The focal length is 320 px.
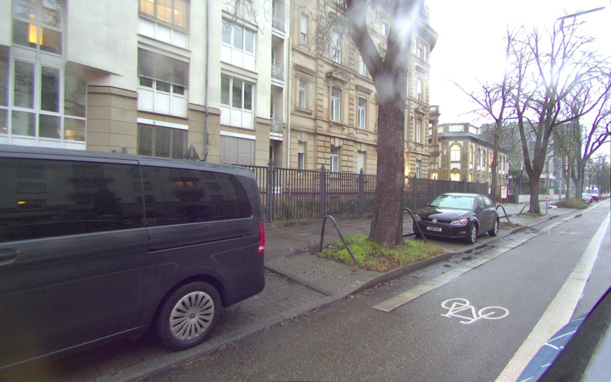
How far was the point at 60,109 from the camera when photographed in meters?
11.6

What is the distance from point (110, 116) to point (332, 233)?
9.56 metres

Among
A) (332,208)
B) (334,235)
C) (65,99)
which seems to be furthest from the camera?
(65,99)

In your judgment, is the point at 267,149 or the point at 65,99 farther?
the point at 267,149

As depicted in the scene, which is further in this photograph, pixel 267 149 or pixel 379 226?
pixel 267 149

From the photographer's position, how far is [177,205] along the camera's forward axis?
3.02 m

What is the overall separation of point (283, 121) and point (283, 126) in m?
0.28

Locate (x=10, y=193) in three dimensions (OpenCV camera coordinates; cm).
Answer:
(-200, 4, 217)

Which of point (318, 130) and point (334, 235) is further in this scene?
point (318, 130)

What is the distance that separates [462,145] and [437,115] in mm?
11229

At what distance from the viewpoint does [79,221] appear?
243 cm

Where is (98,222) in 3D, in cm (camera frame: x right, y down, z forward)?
(-167, 28, 260)

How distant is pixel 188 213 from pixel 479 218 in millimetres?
9069

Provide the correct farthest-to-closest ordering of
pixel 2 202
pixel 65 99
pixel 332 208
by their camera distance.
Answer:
pixel 65 99, pixel 332 208, pixel 2 202

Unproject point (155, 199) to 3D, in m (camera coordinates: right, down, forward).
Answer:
(-1.34, 0.10, 2.90)

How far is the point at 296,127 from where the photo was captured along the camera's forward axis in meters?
18.8

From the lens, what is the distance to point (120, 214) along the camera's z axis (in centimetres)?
265

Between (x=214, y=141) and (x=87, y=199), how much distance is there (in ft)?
43.2

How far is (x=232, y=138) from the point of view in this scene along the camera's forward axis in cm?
1596

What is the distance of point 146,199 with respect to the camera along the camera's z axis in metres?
2.84

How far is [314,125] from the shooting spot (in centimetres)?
2004

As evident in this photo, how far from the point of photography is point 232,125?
52.1ft

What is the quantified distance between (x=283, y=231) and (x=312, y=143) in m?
11.0
